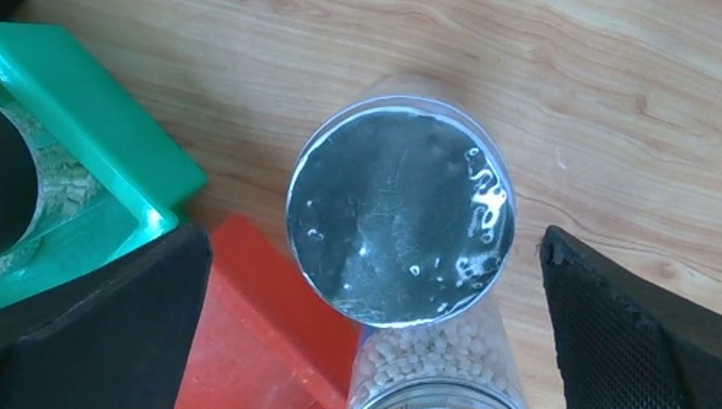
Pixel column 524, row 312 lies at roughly 12.3 inches from the camera.
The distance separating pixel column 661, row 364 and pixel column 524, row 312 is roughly 9.6 inches.
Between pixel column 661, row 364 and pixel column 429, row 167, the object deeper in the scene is pixel column 429, row 167.
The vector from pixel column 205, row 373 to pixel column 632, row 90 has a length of 10.1 inches.
